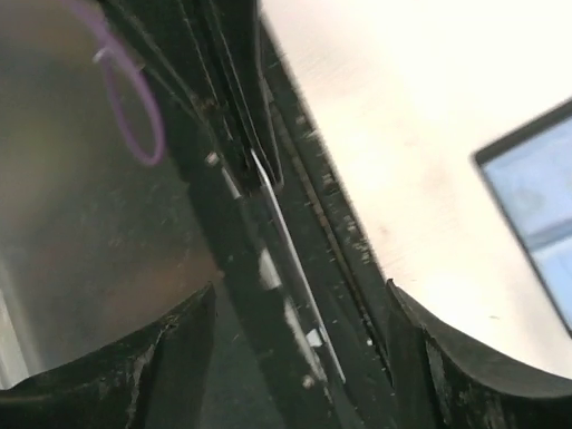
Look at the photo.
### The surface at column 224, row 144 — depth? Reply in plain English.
From the lens, the surface at column 224, row 144 is about 12.6 cm away.

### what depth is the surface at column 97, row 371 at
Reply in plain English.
The surface at column 97, row 371 appears at a camera distance of 8.0 cm.

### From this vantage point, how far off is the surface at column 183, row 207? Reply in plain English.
Judging by eye, the surface at column 183, row 207 is 47.9 cm from the camera.

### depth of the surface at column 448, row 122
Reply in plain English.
The z-distance from the camera to the surface at column 448, row 122 is 34.1 cm.

